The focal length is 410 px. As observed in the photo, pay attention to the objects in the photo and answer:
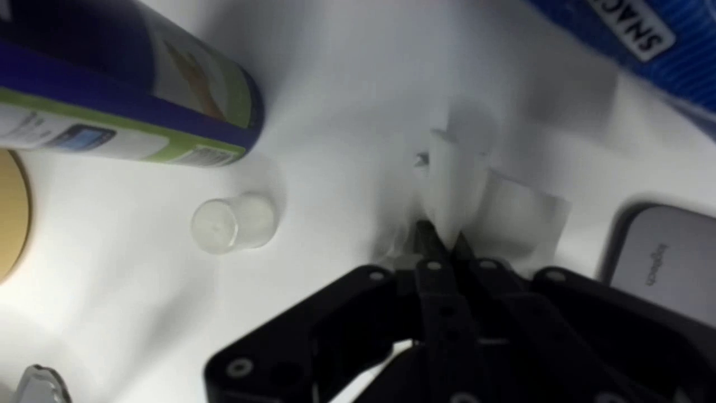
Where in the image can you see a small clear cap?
[235,224]

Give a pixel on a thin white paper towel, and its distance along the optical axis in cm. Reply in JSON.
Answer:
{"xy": [520, 215], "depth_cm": 16.2}

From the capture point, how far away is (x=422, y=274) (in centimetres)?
12.3

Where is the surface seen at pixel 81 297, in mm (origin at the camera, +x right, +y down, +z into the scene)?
(-142, 48, 208)

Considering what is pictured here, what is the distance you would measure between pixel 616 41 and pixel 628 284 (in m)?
0.097

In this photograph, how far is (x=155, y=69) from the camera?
0.114m

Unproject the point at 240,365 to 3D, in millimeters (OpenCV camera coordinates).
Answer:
(-25, 34, 86)

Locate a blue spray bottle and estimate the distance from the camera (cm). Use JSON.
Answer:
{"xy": [184, 101], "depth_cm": 12.9}

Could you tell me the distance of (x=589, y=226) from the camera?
0.543 ft

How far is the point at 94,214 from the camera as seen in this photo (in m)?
0.205

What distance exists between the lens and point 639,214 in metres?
0.156

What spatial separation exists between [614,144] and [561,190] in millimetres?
26

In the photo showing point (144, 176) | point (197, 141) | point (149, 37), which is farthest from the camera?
point (144, 176)

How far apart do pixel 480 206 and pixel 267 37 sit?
120 millimetres

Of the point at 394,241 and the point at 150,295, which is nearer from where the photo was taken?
the point at 394,241

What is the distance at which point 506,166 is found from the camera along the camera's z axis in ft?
0.559

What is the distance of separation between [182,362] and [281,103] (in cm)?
13.4

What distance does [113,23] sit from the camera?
10.0 cm

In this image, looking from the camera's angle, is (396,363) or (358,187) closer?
(396,363)

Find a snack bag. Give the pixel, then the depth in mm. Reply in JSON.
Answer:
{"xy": [660, 50], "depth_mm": 105}

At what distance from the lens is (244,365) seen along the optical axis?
3.39 inches
